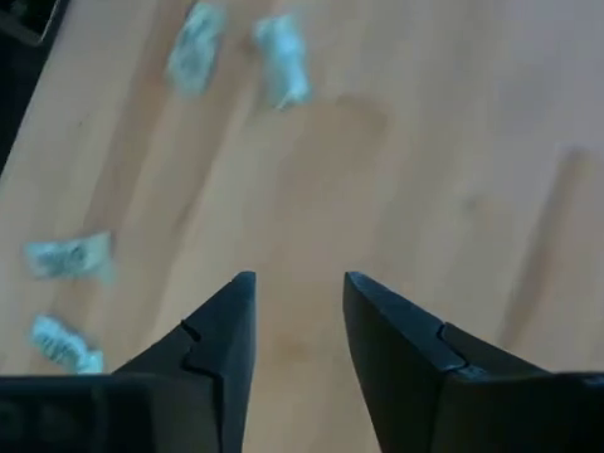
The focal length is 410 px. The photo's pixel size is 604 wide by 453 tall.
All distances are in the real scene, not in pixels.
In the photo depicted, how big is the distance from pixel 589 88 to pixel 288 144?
0.525 ft

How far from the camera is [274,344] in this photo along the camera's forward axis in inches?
9.03

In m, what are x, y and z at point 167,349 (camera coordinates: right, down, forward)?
(-0.021, 0.020, 0.064)

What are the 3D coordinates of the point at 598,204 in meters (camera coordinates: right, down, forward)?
(0.150, -0.011, 0.219)

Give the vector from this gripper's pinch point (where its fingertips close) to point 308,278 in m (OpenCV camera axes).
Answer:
(0.002, 0.011, 0.121)

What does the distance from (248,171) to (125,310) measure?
4.41 inches

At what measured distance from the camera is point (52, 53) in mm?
262

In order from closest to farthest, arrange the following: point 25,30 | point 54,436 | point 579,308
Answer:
point 54,436
point 579,308
point 25,30

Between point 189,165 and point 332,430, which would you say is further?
point 189,165

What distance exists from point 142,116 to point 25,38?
0.282 ft

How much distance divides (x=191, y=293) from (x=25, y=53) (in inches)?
7.62

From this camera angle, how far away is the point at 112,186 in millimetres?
249

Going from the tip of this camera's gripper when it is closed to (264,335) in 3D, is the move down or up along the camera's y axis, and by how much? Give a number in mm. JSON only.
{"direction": "down", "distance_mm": 43}

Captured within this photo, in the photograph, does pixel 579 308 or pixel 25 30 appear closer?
pixel 579 308

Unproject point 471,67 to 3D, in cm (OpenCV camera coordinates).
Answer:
(9.2, -8.7, 23.1)

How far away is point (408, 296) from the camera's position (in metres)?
0.224

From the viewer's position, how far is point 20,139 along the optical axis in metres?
0.259

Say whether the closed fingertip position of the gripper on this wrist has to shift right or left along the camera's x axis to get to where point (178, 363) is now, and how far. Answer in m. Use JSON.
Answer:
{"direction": "left", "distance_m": 0.020}

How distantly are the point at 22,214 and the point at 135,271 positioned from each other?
90 mm

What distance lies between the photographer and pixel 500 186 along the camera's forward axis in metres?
0.224

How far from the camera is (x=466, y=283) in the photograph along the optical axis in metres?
0.222

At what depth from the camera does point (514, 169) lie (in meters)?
0.225

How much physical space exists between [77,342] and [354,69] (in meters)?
0.230

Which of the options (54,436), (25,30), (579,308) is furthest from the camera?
(25,30)

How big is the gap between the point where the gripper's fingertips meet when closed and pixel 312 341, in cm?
12.6

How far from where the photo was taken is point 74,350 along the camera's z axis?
0.233 metres
